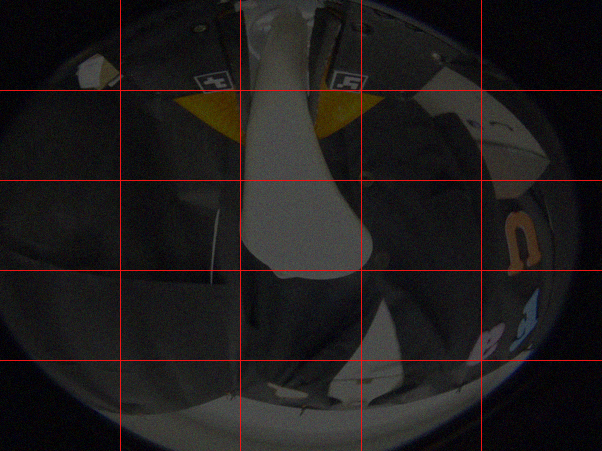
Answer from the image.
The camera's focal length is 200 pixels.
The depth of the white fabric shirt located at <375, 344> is 0.23 m.
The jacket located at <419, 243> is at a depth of 0.23 m.
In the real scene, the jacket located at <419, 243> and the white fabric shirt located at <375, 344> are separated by 0.17 m, point to point.
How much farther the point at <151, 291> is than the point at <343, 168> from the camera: 0.17 m.
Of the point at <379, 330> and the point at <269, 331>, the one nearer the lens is the point at <379, 330>.
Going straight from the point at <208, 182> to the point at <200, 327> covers 0.73 m.
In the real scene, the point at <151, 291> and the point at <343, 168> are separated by 0.63 m, point to point.
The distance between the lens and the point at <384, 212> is 0.25 m.
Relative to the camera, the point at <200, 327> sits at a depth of 0.60 m.
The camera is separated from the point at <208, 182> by 0.86 m.
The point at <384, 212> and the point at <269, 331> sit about 0.26 m from each other.
